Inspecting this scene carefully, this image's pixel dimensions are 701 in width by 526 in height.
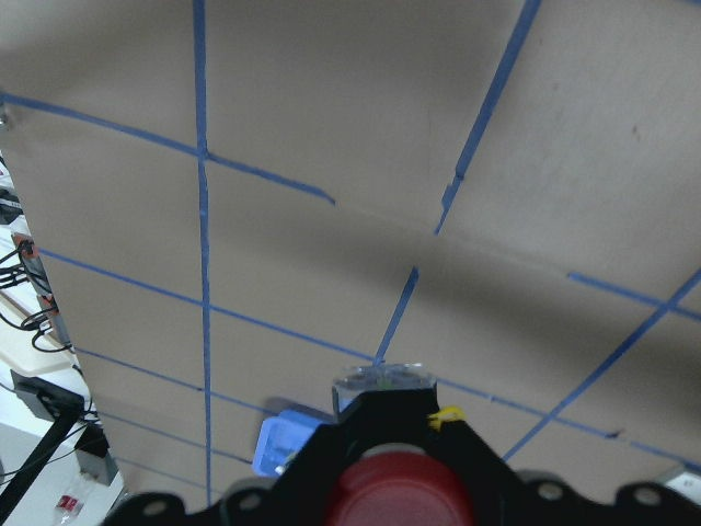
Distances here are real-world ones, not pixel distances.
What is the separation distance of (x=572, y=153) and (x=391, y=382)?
1.028 ft

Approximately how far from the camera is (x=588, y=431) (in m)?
0.673

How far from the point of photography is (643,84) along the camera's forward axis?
0.360 metres

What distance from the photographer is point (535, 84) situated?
1.237 feet

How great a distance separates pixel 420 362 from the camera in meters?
0.652

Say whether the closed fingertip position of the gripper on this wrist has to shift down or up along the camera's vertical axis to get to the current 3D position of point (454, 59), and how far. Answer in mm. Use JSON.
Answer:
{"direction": "up", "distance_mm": 209}

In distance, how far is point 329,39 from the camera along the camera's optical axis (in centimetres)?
38.9

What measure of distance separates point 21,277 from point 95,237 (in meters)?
0.320

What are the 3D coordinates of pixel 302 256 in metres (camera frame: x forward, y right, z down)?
(0.566, -0.055, -0.007)

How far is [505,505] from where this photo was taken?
0.105m

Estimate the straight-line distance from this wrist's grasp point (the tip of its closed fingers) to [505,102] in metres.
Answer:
0.312

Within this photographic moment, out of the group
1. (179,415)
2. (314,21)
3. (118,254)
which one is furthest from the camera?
(179,415)

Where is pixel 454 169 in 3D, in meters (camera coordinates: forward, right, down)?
(0.443, 0.088, -0.081)

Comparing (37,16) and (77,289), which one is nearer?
(37,16)

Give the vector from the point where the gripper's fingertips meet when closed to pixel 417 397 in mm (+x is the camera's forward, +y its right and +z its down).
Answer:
(3, 9, -15)

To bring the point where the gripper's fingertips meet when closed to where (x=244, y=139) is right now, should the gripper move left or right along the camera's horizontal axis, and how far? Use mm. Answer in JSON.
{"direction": "left", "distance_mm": 112}

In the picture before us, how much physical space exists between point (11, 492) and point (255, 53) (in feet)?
3.789

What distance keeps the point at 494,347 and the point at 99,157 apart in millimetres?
484

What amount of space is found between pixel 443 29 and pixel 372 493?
33.4 centimetres

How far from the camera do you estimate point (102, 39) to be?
1.424 ft

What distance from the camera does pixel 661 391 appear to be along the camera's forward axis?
1.919 ft

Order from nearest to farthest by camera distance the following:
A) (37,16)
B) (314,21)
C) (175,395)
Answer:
(314,21), (37,16), (175,395)

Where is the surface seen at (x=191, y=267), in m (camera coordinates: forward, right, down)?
(0.625, -0.198, 0.006)

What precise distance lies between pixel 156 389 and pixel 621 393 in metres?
0.724

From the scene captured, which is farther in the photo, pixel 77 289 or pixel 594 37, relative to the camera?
pixel 77 289

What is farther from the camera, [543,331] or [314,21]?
[543,331]

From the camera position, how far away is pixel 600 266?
0.480 metres
